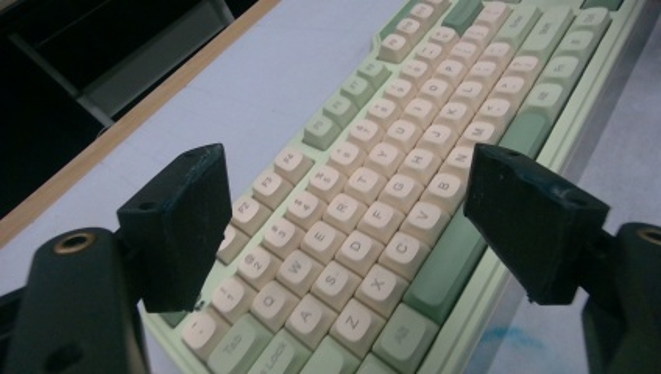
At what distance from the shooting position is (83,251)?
6.3 centimetres

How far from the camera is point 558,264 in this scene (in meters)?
0.079

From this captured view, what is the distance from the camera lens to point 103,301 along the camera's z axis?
0.176 ft

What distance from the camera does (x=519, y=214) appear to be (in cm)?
9.1

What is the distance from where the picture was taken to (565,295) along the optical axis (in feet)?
0.271

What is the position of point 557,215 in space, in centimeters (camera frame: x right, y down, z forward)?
(5.3, 0.7, 7.8)

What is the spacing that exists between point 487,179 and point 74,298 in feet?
0.345

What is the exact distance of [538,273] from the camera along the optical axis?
0.278ft

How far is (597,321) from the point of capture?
0.233 ft

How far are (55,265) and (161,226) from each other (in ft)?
0.060

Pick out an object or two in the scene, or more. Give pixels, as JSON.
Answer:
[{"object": "letter keys", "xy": [374, 203]}]

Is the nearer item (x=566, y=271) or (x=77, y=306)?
(x=77, y=306)

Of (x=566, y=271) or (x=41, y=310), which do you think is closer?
(x=41, y=310)

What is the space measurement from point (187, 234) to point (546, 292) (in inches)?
3.45

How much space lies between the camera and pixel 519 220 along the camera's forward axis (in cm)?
9.1

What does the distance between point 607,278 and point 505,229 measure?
0.092ft

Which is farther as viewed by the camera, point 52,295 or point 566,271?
point 566,271

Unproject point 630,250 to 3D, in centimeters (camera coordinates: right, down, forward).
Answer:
(6.0, 1.3, 6.7)
